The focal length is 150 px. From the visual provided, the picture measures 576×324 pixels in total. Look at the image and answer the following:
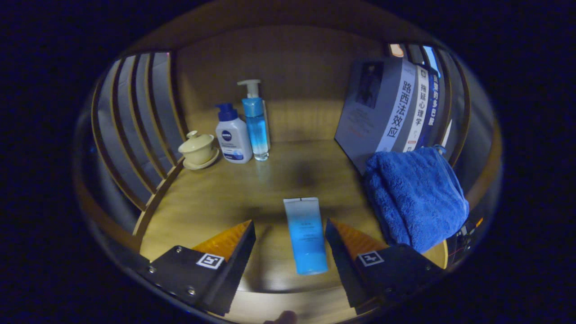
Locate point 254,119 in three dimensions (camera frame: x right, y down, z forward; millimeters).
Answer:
(-68, -102, 249)

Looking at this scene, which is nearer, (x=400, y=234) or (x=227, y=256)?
(x=227, y=256)

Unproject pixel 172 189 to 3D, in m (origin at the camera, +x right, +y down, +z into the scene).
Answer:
(-0.242, 0.051, 0.223)

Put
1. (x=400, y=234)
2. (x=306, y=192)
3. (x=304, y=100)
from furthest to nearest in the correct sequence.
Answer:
1. (x=304, y=100)
2. (x=306, y=192)
3. (x=400, y=234)

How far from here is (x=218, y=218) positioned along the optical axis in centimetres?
18.0

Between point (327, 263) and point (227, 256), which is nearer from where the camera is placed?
point (227, 256)

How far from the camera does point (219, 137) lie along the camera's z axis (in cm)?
25.8

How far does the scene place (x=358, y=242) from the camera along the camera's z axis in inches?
3.58

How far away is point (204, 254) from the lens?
6.4cm

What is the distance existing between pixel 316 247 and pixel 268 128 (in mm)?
308

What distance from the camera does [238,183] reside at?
0.244m

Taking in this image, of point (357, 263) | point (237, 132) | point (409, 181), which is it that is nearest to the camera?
point (357, 263)

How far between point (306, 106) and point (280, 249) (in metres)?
0.325

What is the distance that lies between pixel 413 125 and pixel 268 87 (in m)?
0.302

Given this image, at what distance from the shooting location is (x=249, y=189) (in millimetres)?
231

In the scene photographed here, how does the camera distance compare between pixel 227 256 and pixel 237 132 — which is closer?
pixel 227 256

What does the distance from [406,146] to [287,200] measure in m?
0.233

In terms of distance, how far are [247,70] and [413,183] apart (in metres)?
0.379

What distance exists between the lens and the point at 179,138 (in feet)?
0.907

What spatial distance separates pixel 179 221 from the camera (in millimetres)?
166

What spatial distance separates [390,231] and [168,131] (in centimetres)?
44.4

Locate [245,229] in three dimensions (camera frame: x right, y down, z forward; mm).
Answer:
(-43, 66, 122)

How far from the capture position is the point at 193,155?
0.818 ft
